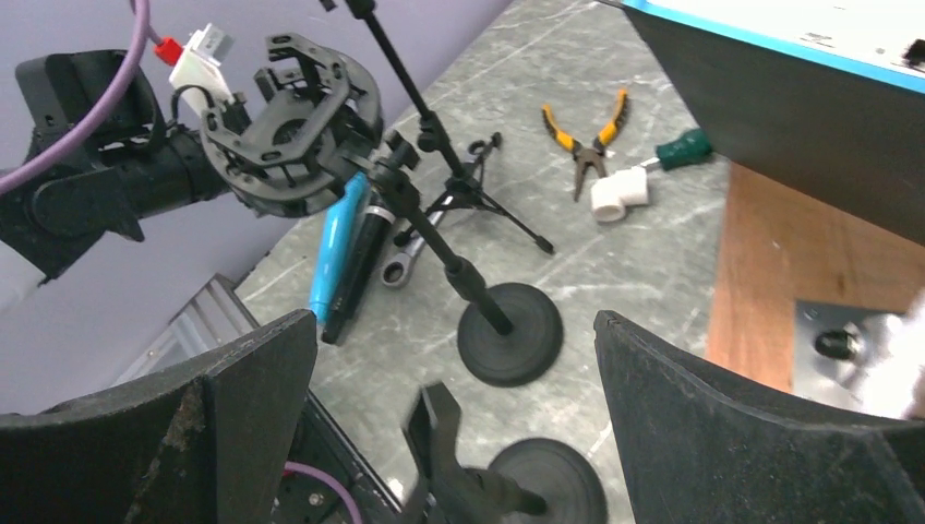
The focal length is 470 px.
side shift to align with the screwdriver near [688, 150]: 9.2 in to the right
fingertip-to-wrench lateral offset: 3.4 in to the left
